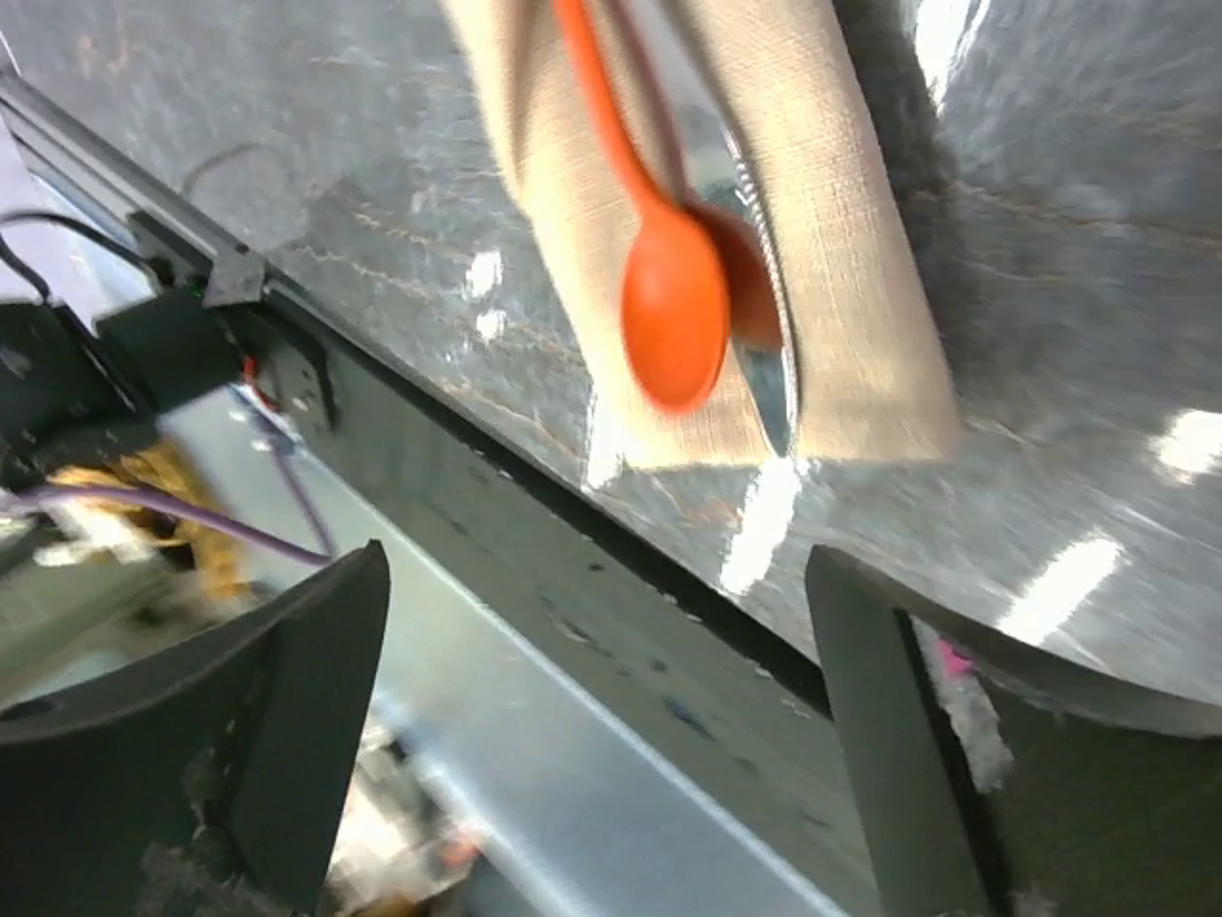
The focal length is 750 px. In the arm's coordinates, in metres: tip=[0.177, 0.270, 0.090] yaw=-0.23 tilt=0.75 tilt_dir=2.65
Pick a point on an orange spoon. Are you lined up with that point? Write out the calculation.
Orange spoon: at (676, 291)
Going straight down, the gripper lands at: (754, 434)
Offset right in the picture ≈ -0.021 m
Offset up in the picture ≈ 0.034 m
Picture right, in the arm's axes = (cos(yaw), sin(yaw)) = (cos(-0.23), sin(-0.23)) = (0.974, -0.228)
Picture up, in the arm's axes = (-sin(yaw), cos(yaw)) = (0.228, 0.974)
Move = offset right × picture right + offset up × picture up = -0.021 × (0.974, -0.228) + 0.034 × (0.228, 0.974) = (-0.013, 0.038) m
Goal = tip + move = (0.177, 0.270) + (-0.013, 0.038) = (0.164, 0.308) m
Distance to move = √((-0.013)² + 0.038²) = 0.040 m
Lined up (within 0.02 m)? 0.040 ≥ 0.02, so no
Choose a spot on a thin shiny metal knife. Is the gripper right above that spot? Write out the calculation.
Thin shiny metal knife: at (718, 170)
Going straight down, the gripper lands at: (754, 434)
Offset right in the picture ≈ -0.015 m
Offset up in the picture ≈ 0.061 m
Picture right, in the arm's axes = (cos(yaw), sin(yaw)) = (cos(-0.23), sin(-0.23)) = (0.974, -0.228)
Picture up, in the arm's axes = (-sin(yaw), cos(yaw)) = (0.228, 0.974)
Move = offset right × picture right + offset up × picture up = -0.015 × (0.974, -0.228) + 0.061 × (0.228, 0.974) = (-0.001, 0.063) m
Goal = tip + move = (0.177, 0.270) + (-0.001, 0.063) = (0.176, 0.333) m
Distance to move = √((-0.001)² + 0.063²) = 0.063 m
Lined up (within 0.02 m)? 0.063 ≥ 0.02, so no
